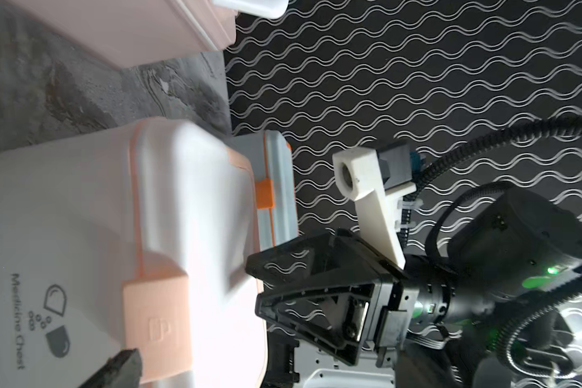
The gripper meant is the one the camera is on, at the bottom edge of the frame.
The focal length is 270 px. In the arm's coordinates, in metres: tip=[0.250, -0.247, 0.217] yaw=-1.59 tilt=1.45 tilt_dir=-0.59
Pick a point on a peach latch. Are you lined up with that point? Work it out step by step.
Peach latch: pixel (156, 330)
Going straight down, the gripper lands: left of the picture
Error right in the picture ≈ 0.023 m
Error up in the picture ≈ 0.016 m
Picture right, in the arm's axes = (cos(yaw), sin(yaw)) = (cos(-1.59), sin(-1.59)) = (-0.019, -1.000)
Picture up, in the arm's axes = (-sin(yaw), cos(yaw)) = (1.000, -0.019)
Move = error right · picture right + error up · picture up = 0.023 · (-0.019, -1.000) + 0.016 · (1.000, -0.019) = (0.016, -0.023) m
Target = tip + move = (0.250, -0.247) + (0.016, -0.023) = (0.266, -0.270) m
Distance to move = √(0.016² + (-0.023)²) = 0.028 m
Lined up (within 0.02 m)? 0.028 ≥ 0.02, so no
